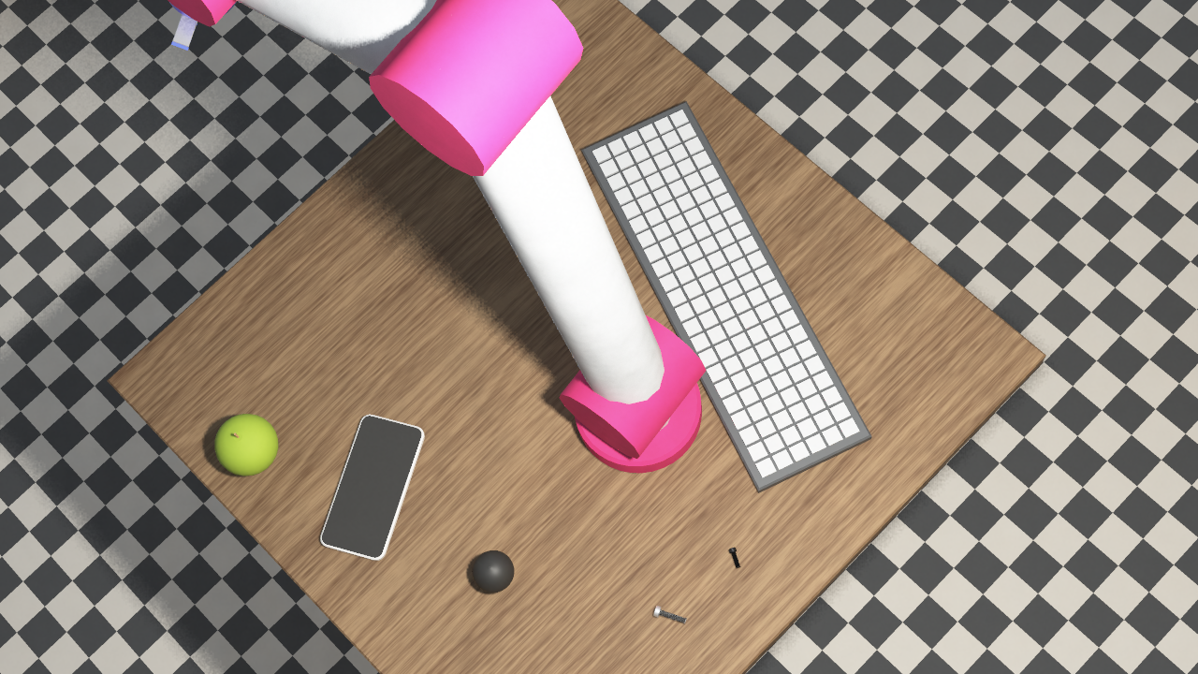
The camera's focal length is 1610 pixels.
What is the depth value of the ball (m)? approx. 1.60 m
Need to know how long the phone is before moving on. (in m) approx. 0.15 m
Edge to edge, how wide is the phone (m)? approx. 0.07 m
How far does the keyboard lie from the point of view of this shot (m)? approx. 1.71 m
